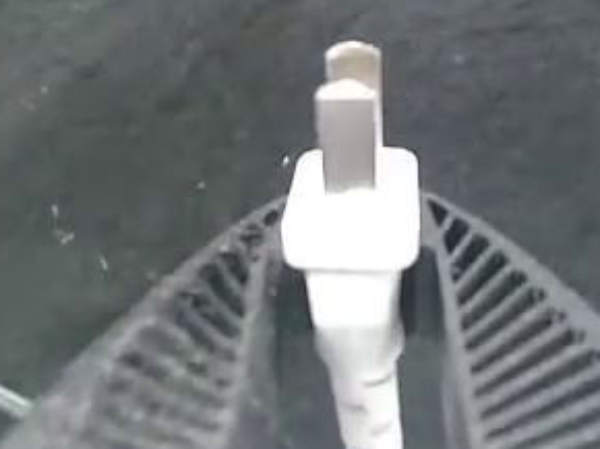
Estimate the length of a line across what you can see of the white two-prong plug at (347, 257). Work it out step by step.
Actual span: about 1.6 cm
Opposite edges: (284, 257), (416, 257)
Span in pixels = 416 - 284 = 132 px
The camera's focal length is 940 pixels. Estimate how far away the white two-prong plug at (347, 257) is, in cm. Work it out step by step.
Distance = focal length * actual span / span in pixels = 940 * 1.6 / 132 = 11.4 cm
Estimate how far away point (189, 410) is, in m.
0.088
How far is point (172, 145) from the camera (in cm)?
18.9
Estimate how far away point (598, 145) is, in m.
0.196
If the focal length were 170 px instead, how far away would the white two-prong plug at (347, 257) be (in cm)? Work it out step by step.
Distance = focal length * actual span / span in pixels = 170 * 1.6 / 132 = 2.1 cm
